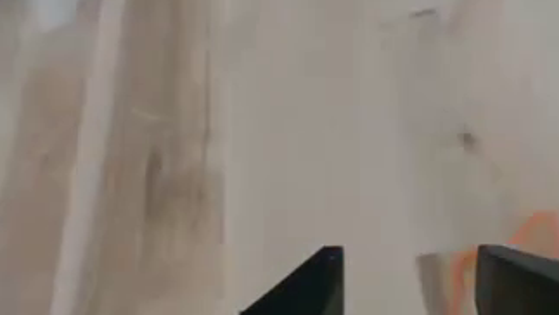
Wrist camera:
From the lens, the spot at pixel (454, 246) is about 9.8 inches away.
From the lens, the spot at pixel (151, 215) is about 11.9 inches away.
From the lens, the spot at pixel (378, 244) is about 10.2 inches away.
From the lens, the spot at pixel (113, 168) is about 12.9 inches away.
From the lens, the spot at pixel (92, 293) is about 11.3 inches away.
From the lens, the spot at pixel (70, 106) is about 14.4 inches away.
